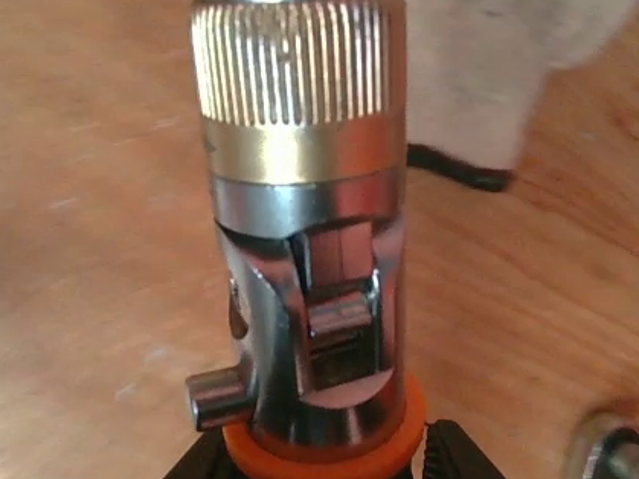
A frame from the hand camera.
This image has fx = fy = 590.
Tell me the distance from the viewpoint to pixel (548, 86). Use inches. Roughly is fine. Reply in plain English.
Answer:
In this image, the depth of pixel (548, 86) is roughly 8 in.
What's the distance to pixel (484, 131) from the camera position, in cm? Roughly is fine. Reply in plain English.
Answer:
Pixel (484, 131) appears at a camera distance of 19 cm.
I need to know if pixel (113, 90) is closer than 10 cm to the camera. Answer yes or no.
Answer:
No
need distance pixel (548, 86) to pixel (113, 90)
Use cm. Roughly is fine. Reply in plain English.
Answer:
Pixel (548, 86) and pixel (113, 90) sit about 14 cm from each other.
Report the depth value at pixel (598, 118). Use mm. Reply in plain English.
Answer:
Pixel (598, 118) is at a depth of 208 mm.
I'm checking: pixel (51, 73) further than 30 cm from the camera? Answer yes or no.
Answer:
No
